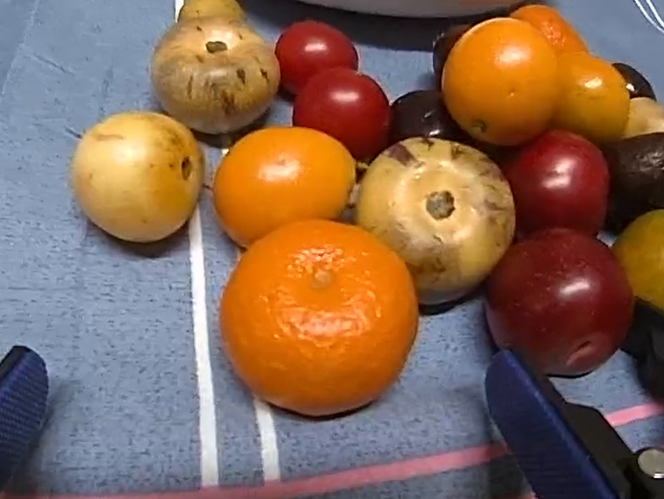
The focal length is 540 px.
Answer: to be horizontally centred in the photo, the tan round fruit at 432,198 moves left.
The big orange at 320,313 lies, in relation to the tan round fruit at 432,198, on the left side of it in the image.
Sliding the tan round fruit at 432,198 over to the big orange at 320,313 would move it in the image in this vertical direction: down.
